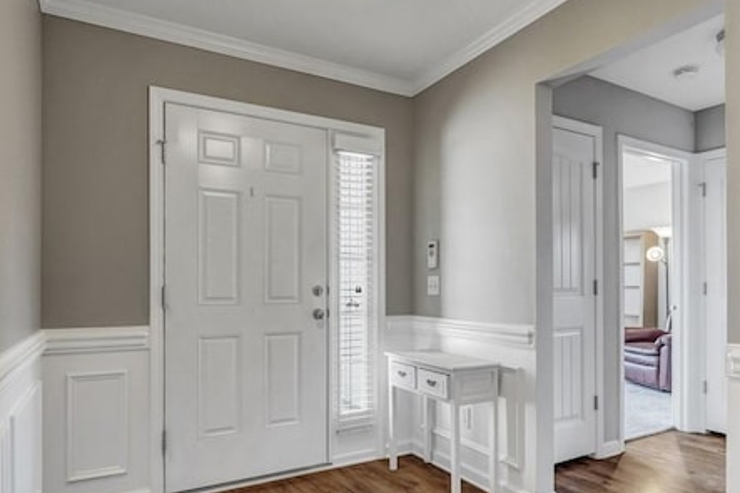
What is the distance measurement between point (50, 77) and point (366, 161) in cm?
170

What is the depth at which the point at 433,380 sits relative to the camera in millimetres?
2545

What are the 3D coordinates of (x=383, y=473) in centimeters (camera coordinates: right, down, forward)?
(8, 136, 286)

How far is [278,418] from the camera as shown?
281 centimetres

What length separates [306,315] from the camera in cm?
294

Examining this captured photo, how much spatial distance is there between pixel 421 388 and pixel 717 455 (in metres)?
2.13

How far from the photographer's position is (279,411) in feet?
9.25

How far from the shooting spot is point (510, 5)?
97.8 inches

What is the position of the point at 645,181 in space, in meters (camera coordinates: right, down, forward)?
(3.86, -0.90, 6.90)

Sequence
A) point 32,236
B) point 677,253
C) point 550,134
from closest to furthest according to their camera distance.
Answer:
point 32,236
point 550,134
point 677,253

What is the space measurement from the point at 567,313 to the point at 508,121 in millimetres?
1257

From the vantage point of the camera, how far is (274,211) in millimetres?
2901

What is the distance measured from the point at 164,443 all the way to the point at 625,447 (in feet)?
9.66

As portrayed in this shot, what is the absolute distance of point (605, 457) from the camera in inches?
121

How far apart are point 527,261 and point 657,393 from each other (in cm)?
353

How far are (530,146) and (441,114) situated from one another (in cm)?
84

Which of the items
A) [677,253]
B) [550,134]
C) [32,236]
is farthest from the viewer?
[677,253]

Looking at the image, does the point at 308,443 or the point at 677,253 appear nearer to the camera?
the point at 308,443

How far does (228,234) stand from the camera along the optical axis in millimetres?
2767

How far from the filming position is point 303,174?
118 inches

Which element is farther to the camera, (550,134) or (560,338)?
(560,338)

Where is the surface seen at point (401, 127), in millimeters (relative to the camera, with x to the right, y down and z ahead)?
(219, -786, 3396)
